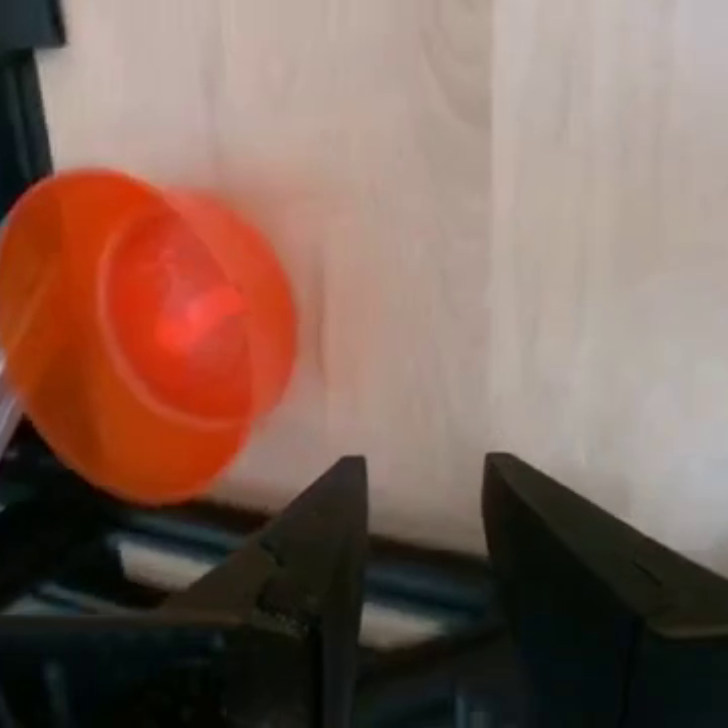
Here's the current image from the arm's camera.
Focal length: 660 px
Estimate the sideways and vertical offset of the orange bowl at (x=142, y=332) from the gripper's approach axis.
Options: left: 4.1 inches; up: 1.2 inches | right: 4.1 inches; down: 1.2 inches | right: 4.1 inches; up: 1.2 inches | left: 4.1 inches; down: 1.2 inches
left: 4.1 inches; down: 1.2 inches
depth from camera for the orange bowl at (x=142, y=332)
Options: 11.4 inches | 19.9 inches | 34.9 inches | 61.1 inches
11.4 inches
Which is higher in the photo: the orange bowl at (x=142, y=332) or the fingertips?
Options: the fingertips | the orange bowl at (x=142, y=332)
the orange bowl at (x=142, y=332)
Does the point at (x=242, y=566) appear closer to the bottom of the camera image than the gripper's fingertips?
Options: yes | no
yes
